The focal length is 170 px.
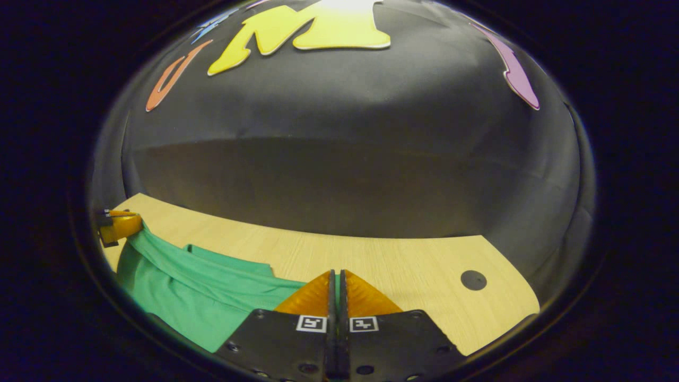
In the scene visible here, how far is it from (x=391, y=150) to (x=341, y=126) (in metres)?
0.124

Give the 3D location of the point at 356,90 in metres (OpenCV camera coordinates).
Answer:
(0.031, -0.239, 0.282)

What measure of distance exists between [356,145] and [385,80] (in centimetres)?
17.8

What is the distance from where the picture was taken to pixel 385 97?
0.932 ft

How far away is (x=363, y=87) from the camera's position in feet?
0.904

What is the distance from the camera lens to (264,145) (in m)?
0.363

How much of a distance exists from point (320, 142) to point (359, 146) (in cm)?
8.6

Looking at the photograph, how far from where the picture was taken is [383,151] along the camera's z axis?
35.5 cm

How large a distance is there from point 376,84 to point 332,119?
0.424 feet

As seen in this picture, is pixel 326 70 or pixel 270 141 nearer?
pixel 326 70

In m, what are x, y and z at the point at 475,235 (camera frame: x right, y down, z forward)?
(0.536, 0.183, 0.504)

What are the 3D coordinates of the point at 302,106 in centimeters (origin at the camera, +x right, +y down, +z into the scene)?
(-8.1, -21.3, 30.7)

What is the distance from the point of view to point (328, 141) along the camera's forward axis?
351mm

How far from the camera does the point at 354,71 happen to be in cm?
25.6

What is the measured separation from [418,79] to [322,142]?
272 millimetres

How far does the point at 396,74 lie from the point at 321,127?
21.3cm

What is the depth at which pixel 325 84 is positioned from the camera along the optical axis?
276mm

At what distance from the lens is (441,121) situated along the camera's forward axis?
0.297m

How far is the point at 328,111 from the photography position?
0.311 meters
